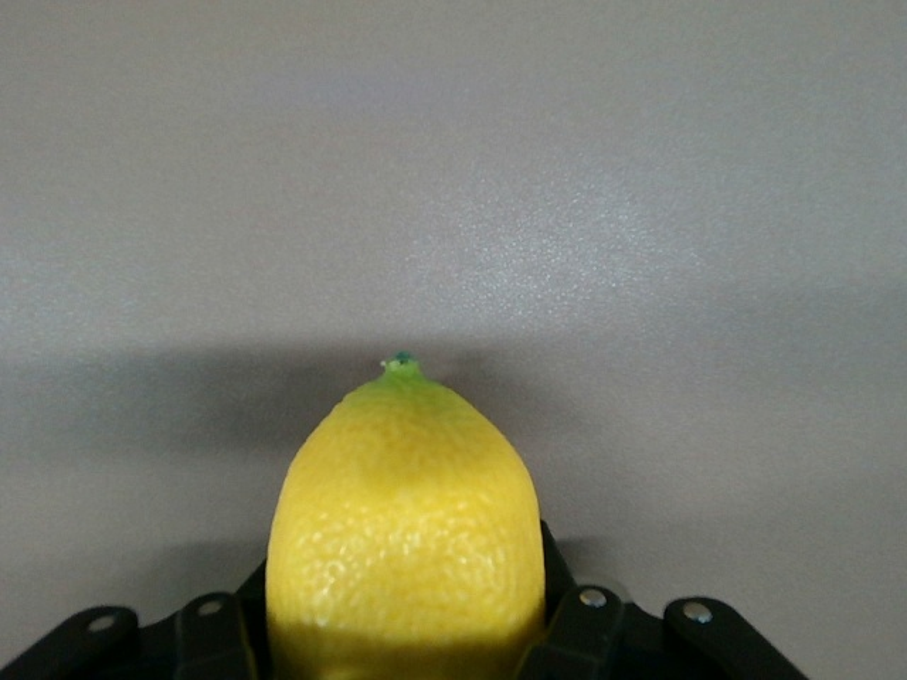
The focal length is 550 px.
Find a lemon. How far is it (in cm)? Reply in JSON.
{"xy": [404, 574], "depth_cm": 9.7}
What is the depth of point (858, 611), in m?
0.153
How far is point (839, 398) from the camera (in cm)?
15.0
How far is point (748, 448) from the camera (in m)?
0.151
